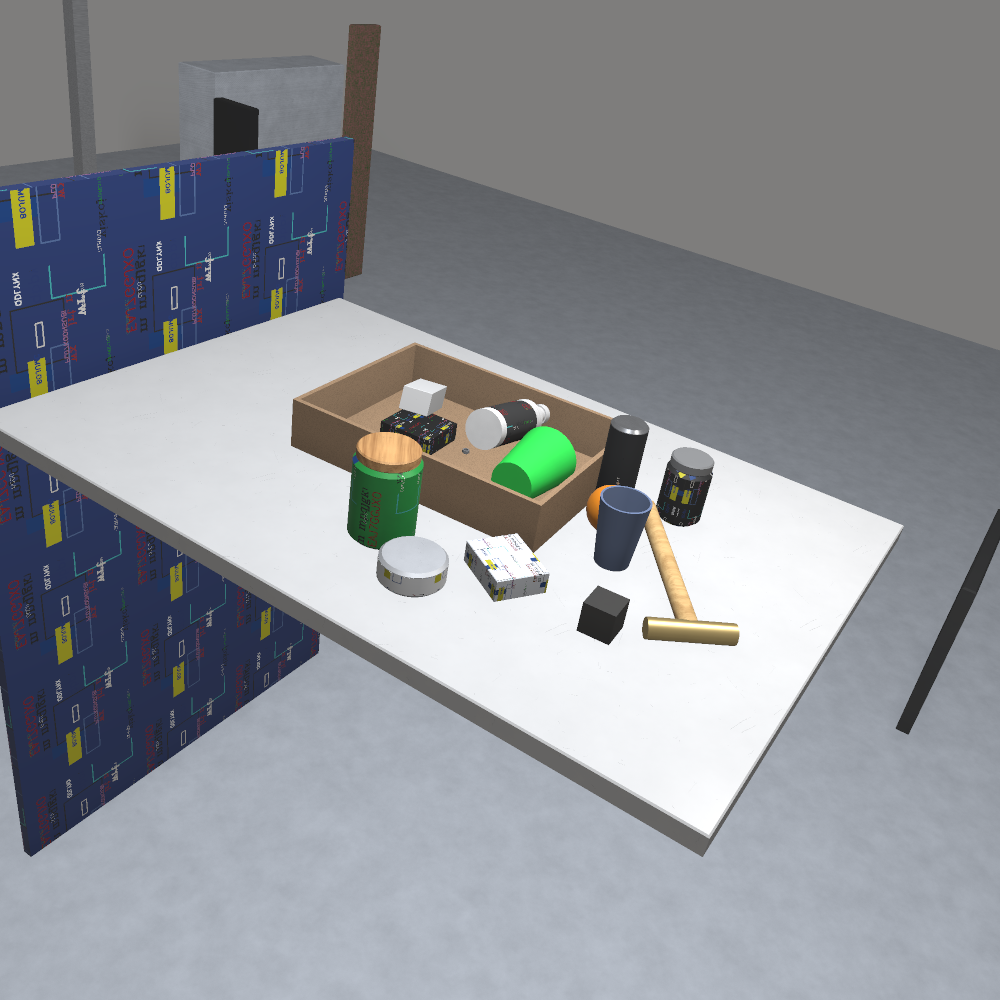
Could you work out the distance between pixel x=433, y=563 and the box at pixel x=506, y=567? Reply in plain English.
From pixel x=433, y=563 to the box at pixel x=506, y=567 it is 0.3 ft.

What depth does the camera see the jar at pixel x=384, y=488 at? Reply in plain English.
The camera is separated from the jar at pixel x=384, y=488 by 4.0 ft.

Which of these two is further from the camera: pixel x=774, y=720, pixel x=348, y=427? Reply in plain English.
Between pixel x=348, y=427 and pixel x=774, y=720, the one that lies farther from the camera is pixel x=348, y=427.

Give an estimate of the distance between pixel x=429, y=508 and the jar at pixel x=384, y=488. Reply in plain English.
Pixel x=429, y=508 and the jar at pixel x=384, y=488 sit about 0.5 ft from each other.

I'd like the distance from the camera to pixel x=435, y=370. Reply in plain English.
The z-distance from the camera to pixel x=435, y=370 is 5.4 ft.

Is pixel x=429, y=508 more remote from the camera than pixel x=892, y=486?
no

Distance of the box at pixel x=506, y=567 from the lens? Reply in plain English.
The camera's distance to the box at pixel x=506, y=567 comes out to 4.0 ft.

